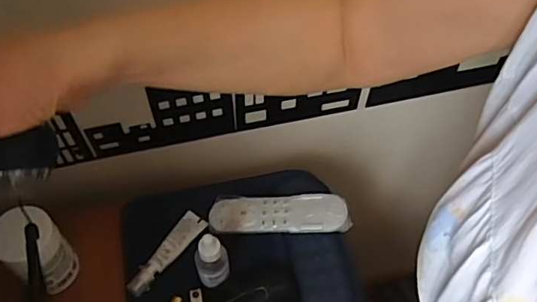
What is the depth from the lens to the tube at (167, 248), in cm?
55.6
